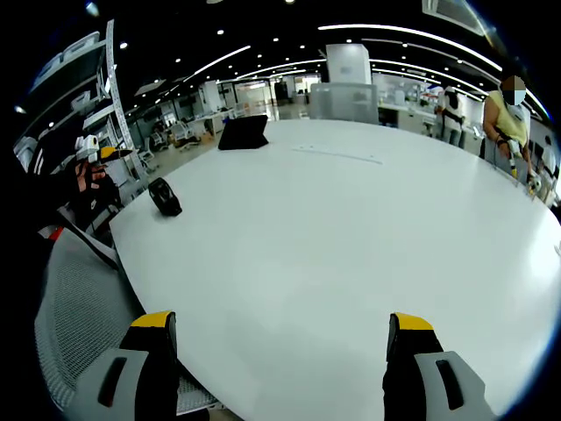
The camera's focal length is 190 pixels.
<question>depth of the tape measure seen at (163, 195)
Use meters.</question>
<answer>0.371 m</answer>
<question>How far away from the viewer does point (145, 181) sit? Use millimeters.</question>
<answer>1024 mm</answer>
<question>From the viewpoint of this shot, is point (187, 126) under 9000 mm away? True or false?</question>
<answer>true</answer>
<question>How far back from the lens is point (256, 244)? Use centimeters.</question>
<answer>27.4 cm</answer>
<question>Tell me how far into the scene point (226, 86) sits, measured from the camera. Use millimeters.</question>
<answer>4516 mm</answer>
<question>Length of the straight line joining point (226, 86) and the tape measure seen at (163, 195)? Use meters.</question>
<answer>6.157 m</answer>
